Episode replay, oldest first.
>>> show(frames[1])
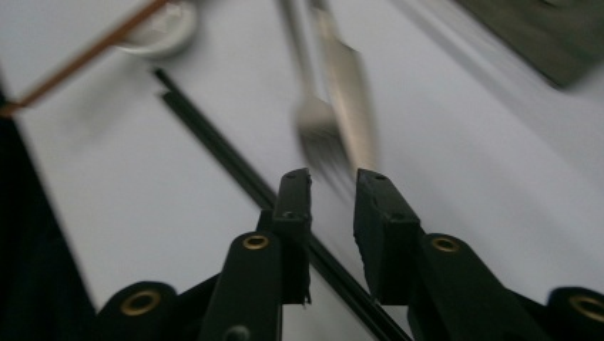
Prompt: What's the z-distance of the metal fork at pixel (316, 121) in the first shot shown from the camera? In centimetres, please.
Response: About 16.8 cm

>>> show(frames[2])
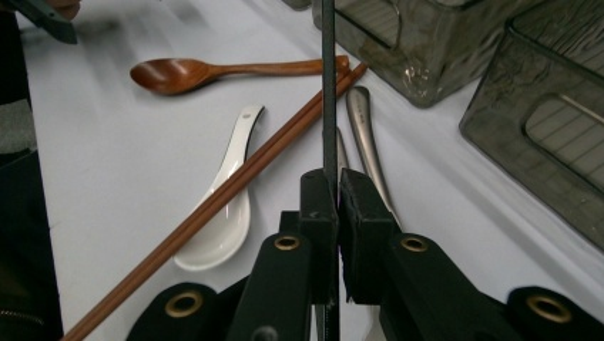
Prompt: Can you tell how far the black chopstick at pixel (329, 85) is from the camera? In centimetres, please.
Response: About 11.7 cm

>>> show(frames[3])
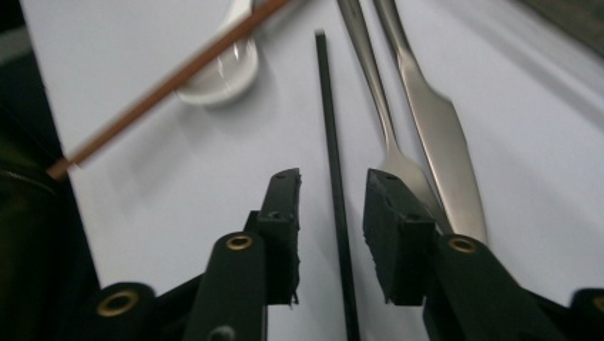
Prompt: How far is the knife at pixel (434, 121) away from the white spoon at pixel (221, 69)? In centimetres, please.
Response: About 11.3 cm

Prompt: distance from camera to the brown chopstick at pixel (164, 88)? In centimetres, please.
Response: About 14.9 cm

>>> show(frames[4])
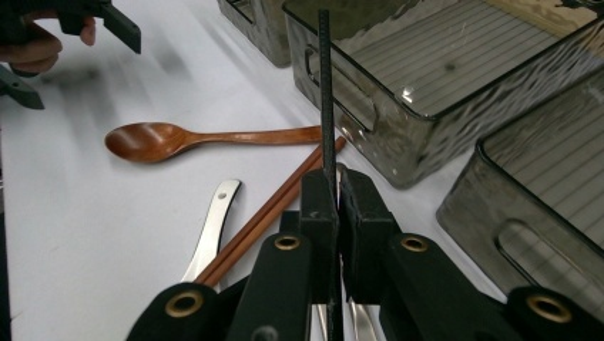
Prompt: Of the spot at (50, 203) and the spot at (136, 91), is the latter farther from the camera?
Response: Yes

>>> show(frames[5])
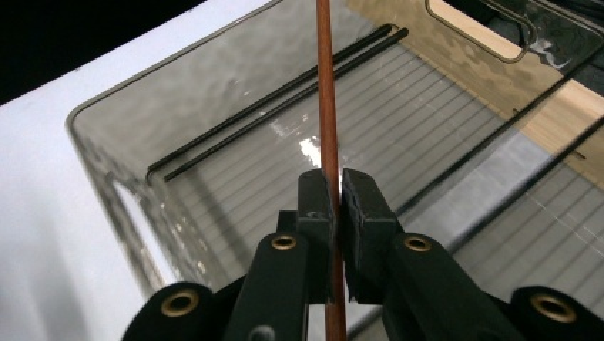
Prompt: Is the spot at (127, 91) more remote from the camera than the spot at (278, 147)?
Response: No

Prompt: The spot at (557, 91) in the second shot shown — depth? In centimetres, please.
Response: About 13.8 cm

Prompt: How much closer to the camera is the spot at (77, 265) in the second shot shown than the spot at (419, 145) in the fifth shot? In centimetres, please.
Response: 3.7 cm

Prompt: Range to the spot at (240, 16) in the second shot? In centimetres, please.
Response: About 32.3 cm

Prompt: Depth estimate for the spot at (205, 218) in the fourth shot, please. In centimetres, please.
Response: About 21.2 cm

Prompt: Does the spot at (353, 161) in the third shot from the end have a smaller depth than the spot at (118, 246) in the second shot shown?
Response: Yes

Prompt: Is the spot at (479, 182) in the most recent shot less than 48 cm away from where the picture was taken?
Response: Yes

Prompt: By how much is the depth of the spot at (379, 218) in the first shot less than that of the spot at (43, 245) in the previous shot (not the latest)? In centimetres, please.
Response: 15.5 cm

